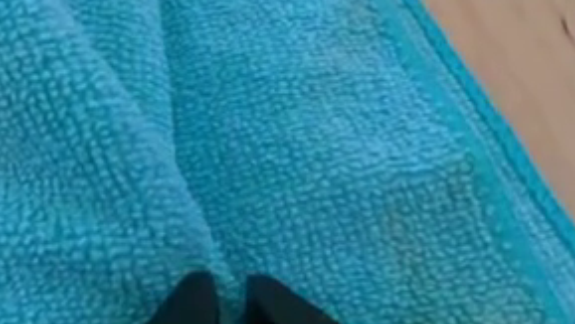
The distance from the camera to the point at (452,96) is 132 mm.
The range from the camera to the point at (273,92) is 132 mm.
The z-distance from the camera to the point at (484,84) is 134 mm.
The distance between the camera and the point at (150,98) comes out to 121 mm.
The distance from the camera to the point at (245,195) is 120 mm.
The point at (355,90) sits 133 mm from the camera.
